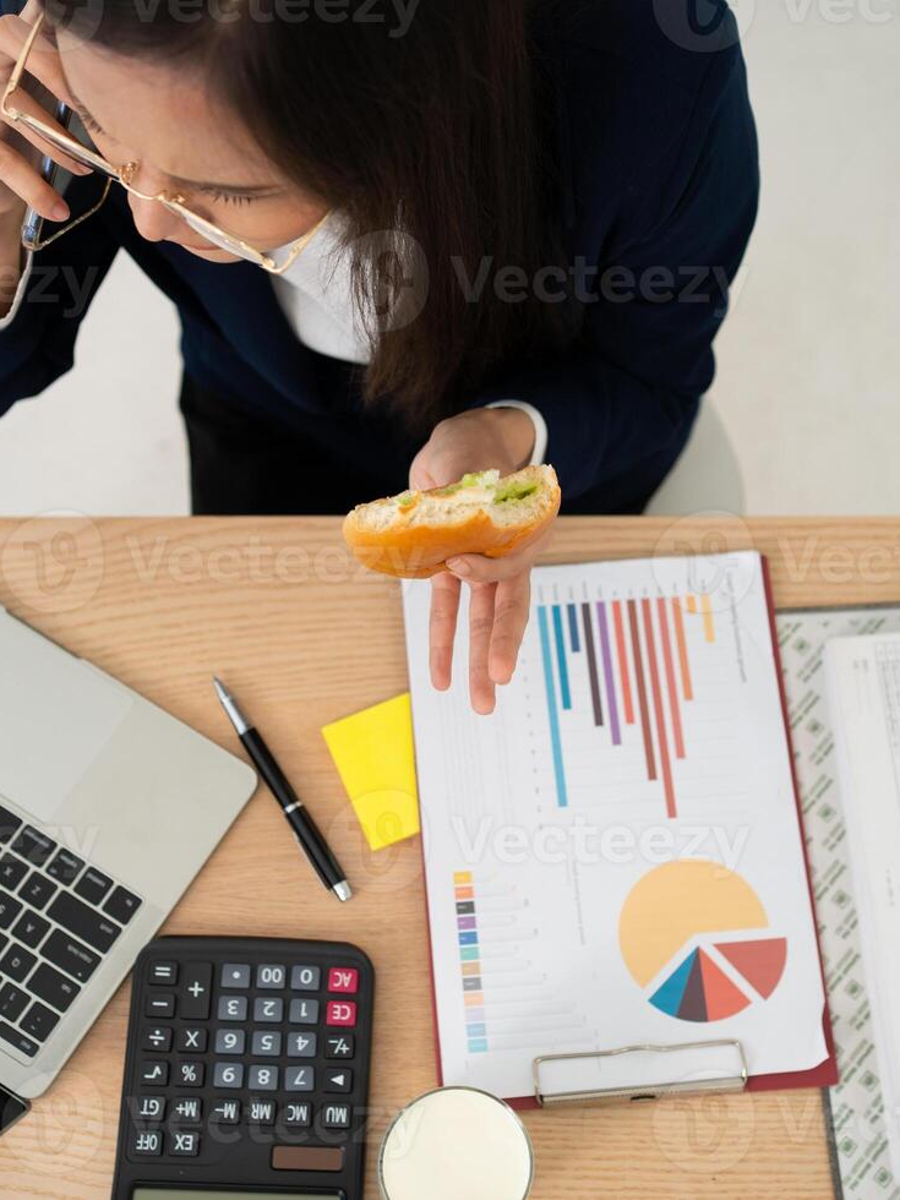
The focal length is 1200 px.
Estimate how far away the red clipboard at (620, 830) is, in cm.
83.3
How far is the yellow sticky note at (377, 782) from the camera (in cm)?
89.4
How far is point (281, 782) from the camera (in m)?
0.873
